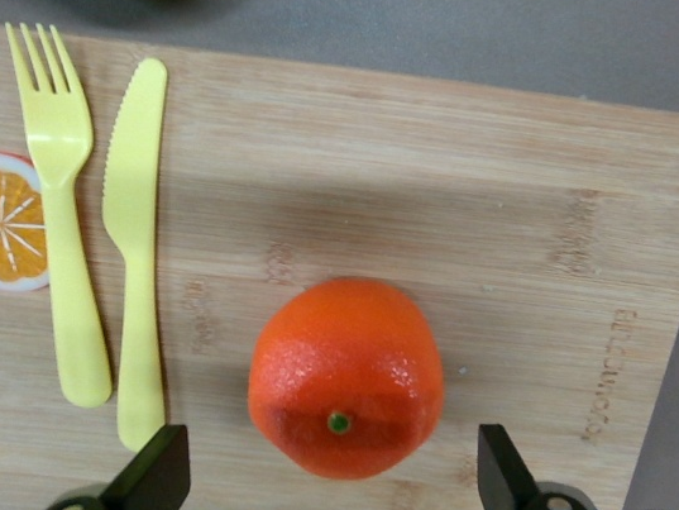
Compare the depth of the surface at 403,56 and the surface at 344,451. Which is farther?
the surface at 403,56
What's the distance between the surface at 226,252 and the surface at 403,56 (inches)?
approx. 4.3 in
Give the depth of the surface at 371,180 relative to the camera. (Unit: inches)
approx. 7.9 in
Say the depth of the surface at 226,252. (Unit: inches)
approx. 8.3 in
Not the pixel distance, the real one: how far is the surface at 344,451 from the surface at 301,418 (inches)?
approx. 0.7 in
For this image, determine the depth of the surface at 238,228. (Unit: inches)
approx. 8.2 in
